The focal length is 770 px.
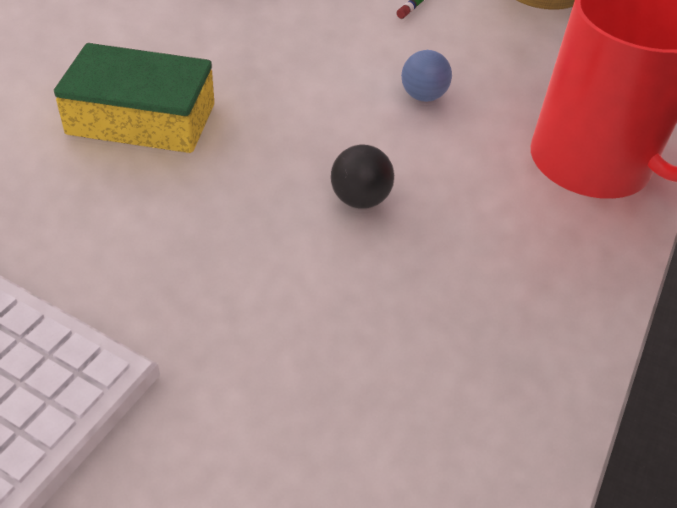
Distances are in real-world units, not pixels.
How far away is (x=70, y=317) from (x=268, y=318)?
4.10 inches

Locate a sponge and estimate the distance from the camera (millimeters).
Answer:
[136, 97], 495 millimeters

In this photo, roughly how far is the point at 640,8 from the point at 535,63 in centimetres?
12.5

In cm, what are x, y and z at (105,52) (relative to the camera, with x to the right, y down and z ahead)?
(-15.9, -13.7, 52.6)

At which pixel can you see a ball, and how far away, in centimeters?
[426,75], 54.5 centimeters

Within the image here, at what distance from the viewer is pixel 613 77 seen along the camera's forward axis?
448 millimetres

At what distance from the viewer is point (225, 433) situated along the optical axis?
1.244 feet

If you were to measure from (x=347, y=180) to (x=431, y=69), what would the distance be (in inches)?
5.15

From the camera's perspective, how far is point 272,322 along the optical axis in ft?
1.400

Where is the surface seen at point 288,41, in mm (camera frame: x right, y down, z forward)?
(-39, -169, 616)

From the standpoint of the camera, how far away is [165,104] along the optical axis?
492 millimetres

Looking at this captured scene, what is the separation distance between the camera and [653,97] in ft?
1.482

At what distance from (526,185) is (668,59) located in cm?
12.0

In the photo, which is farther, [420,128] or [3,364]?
[420,128]

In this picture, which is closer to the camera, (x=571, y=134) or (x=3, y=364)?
(x=3, y=364)

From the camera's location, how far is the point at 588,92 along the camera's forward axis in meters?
0.464

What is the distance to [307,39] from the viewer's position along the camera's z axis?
62.0 centimetres

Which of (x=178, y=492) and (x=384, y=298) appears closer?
(x=178, y=492)

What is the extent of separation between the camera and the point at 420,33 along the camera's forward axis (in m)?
0.635
